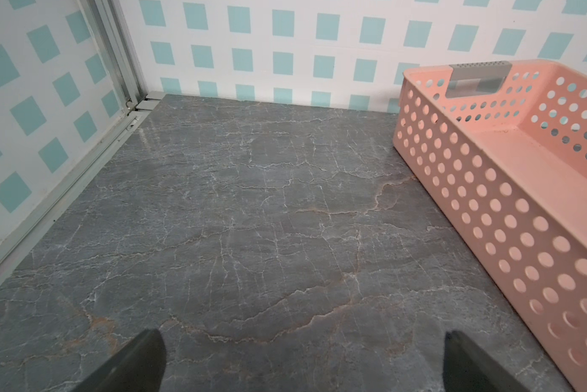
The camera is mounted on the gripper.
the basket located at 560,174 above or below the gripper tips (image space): above
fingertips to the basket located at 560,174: 38 cm
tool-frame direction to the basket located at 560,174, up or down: down
